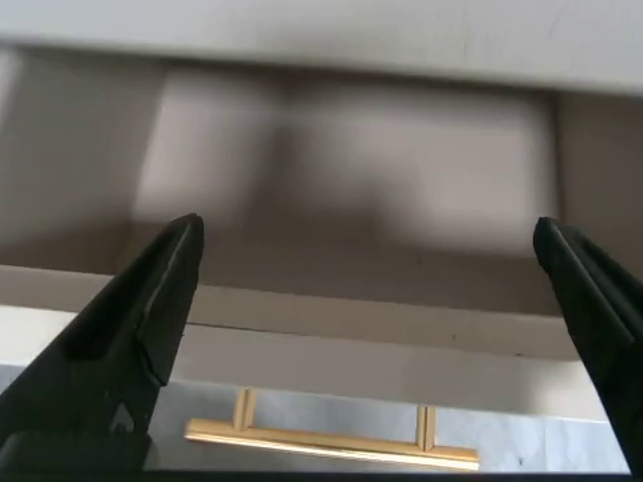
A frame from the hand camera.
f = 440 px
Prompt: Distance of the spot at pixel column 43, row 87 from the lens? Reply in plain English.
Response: The spot at pixel column 43, row 87 is at a depth of 9.4 inches.

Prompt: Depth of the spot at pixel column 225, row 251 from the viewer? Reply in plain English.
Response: The depth of the spot at pixel column 225, row 251 is 13.0 inches.

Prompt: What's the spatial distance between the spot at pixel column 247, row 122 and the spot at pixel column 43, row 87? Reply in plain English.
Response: distance from the spot at pixel column 247, row 122 to the spot at pixel column 43, row 87 is roughly 5.6 inches

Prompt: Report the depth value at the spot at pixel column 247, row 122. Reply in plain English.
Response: Along the camera's viewing axis, the spot at pixel column 247, row 122 is 13.7 inches out.

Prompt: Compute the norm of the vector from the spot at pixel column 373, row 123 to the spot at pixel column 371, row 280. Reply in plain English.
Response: As the crow flies, the spot at pixel column 373, row 123 to the spot at pixel column 371, row 280 is 4.8 inches.

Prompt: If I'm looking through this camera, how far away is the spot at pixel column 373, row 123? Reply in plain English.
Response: Along the camera's viewing axis, the spot at pixel column 373, row 123 is 13.3 inches out.

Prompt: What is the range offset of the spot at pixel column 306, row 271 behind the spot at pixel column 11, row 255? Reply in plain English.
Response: How much farther the spot at pixel column 306, row 271 is than the spot at pixel column 11, row 255 from the camera: 3.5 inches.

